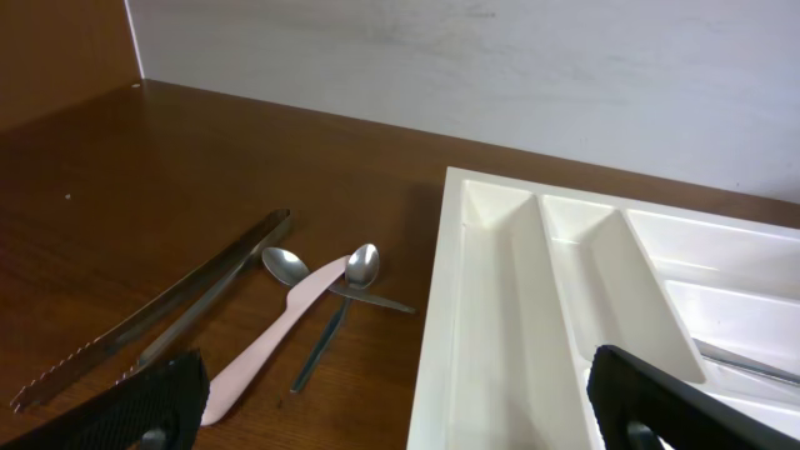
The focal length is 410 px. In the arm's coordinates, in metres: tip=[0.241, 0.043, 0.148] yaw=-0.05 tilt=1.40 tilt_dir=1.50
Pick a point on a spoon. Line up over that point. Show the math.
Spoon: at (365, 260)
Spot straight below the gripper: below the image
Error right in the image ≈ -0.013 m
Error up in the image ≈ 0.194 m
Image right, in the arm's axes = (cos(yaw), sin(yaw)) = (cos(-0.05), sin(-0.05)) = (0.999, -0.050)
Image up, in the arm's axes = (-sin(yaw), cos(yaw)) = (0.050, 0.999)
Move = error right × image right + error up × image up = -0.013 × (0.999, -0.050) + 0.194 × (0.050, 0.999) = (-0.003, 0.194) m
New position = tip + move = (0.241, 0.043) + (-0.003, 0.194) = (0.238, 0.237) m
Length of the move = √((-0.003)² + 0.194²) = 0.194 m
Lined up already (within 0.02 m)? 0.194 ≥ 0.02, so no
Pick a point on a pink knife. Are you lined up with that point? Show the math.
Pink knife: at (229, 383)
Spot straight below the gripper: below the image
Error right in the image ≈ -0.088 m
Error up in the image ≈ 0.088 m
Image right, in the arm's axes = (cos(yaw), sin(yaw)) = (cos(-0.05), sin(-0.05)) = (0.999, -0.050)
Image up, in the arm's axes = (-sin(yaw), cos(yaw)) = (0.050, 0.999)
Move = error right × image right + error up × image up = -0.088 × (0.999, -0.050) + 0.088 × (0.050, 0.999) = (-0.084, 0.092) m
New position = tip + move = (0.241, 0.043) + (-0.084, 0.092) = (0.157, 0.135) m
Length of the move = √((-0.084)² + 0.092²) = 0.125 m
Lined up (within 0.02 m)? 0.125 ≥ 0.02, so no
